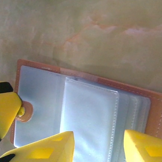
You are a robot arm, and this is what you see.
Work out how far the spot at column 116, row 137 is from the camera's viewpoint. Answer in a sentence.
Answer: The spot at column 116, row 137 lies at roughly 10.0 cm from the camera.
Work out how far the spot at column 90, row 7 is from the camera's viewpoint. Answer in a sentence.
Answer: The spot at column 90, row 7 lies at roughly 12.7 cm from the camera.
Work out how far the spot at column 15, row 11 is from the camera's viewpoint. Answer in a sentence.
Answer: The spot at column 15, row 11 lies at roughly 19.9 cm from the camera.
Work out how far the spot at column 18, row 149 is from the camera's viewpoint. Answer in a sentence.
Answer: The spot at column 18, row 149 lies at roughly 7.2 cm from the camera.
Work out how far the spot at column 0, row 47 is from the camera's viewpoint. Answer in a sentence.
Answer: The spot at column 0, row 47 lies at roughly 23.0 cm from the camera.
Work out how far the spot at column 48, row 102 is from the camera's viewpoint. Answer in a sentence.
Answer: The spot at column 48, row 102 lies at roughly 15.2 cm from the camera.
How far off is the spot at column 32, row 25 from whoever took this picture? Answer in a sentence.
Answer: The spot at column 32, row 25 appears at a camera distance of 18.0 cm.
how far the spot at column 90, row 7 from the spot at column 48, row 102
Answer in a sentence.
Answer: The distance of the spot at column 90, row 7 from the spot at column 48, row 102 is about 10.0 cm.
